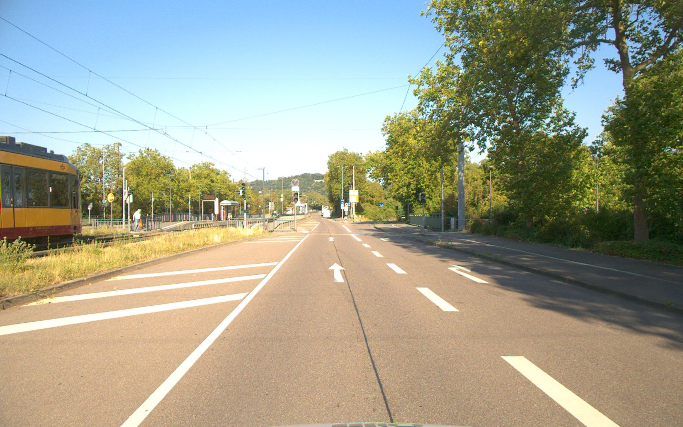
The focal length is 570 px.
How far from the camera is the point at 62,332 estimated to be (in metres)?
7.10

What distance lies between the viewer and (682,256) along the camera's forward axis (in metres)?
15.9

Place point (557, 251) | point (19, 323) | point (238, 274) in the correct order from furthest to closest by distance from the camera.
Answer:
1. point (557, 251)
2. point (238, 274)
3. point (19, 323)

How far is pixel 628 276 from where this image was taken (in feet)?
42.1

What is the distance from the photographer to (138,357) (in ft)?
19.8

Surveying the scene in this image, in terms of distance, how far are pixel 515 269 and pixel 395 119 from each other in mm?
59245

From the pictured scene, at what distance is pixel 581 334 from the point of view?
24.2 ft

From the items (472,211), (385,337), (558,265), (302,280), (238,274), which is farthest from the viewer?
(472,211)

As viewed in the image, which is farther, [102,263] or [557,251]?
[557,251]

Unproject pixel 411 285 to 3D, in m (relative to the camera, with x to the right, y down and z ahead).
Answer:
(1.36, 1.53, 12.21)

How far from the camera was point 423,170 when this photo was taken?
69.7 metres

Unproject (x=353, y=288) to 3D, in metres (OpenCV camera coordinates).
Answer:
(0.13, 1.52, 11.63)

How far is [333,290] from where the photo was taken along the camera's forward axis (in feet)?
37.0

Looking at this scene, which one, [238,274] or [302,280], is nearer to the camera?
[302,280]

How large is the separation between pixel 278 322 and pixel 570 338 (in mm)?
3823

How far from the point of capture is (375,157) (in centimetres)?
7395

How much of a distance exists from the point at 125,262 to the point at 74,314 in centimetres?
604

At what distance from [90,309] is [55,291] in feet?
5.59

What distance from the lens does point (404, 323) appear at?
26.4 feet

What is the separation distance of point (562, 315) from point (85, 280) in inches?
354

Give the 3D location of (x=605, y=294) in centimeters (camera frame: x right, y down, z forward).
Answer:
(500, 156, 1109)

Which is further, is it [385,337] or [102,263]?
[102,263]

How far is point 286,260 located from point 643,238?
11.2 metres
